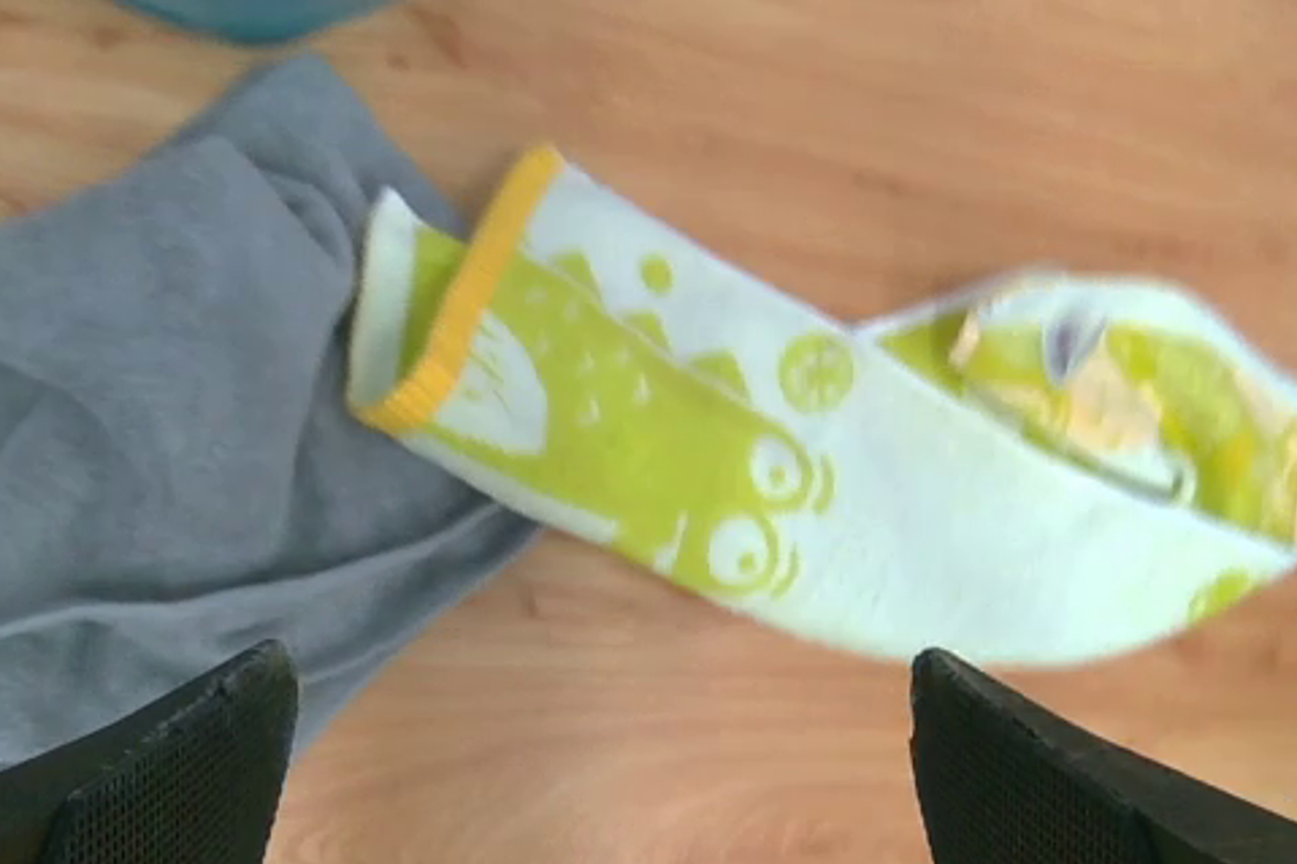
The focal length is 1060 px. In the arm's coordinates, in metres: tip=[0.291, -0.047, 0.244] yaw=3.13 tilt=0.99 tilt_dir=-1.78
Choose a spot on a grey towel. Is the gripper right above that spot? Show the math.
Grey towel: at (52, 464)
Where the gripper would land: (419, 646)
Offset right in the picture ~ -0.111 m
Offset up in the picture ~ 0.053 m
Picture right, in the arm's axes = (cos(yaw), sin(yaw)) = (cos(3.13), sin(3.13)) = (-1.000, 0.012)
Picture up, in the arm's axes = (-sin(yaw), cos(yaw)) = (-0.012, -1.000)
Move = offset right * picture right + offset up * picture up = -0.111 * (-1.000, 0.012) + 0.053 * (-0.012, -1.000) = (0.110, -0.054) m
New position = tip + move = (0.291, -0.047) + (0.110, -0.054) = (0.401, -0.101) m
Distance to move = sqrt(0.110**2 + (-0.054)**2) = 0.123 m
Lined up (within 0.02 m)? 0.123 >= 0.02, so no
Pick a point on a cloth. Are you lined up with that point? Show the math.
Cloth: at (648, 399)
Where the gripper would land: (419, 646)
Offset right in the picture ~ 0.073 m
Offset up in the picture ~ 0.087 m
Picture right, in the arm's axes = (cos(yaw), sin(yaw)) = (cos(3.13), sin(3.13)) = (-1.000, 0.012)
Picture up, in the arm's axes = (-sin(yaw), cos(yaw)) = (-0.012, -1.000)
Move = offset right * picture right + offset up * picture up = 0.073 * (-1.000, 0.012) + 0.087 * (-0.012, -1.000) = (-0.074, -0.086) m
New position = tip + move = (0.291, -0.047) + (-0.074, -0.086) = (0.217, -0.133) m
Distance to move = sqrt((-0.074)**2 + (-0.086)**2) = 0.113 m
Lined up (within 0.02 m)? 0.113 >= 0.02, so no
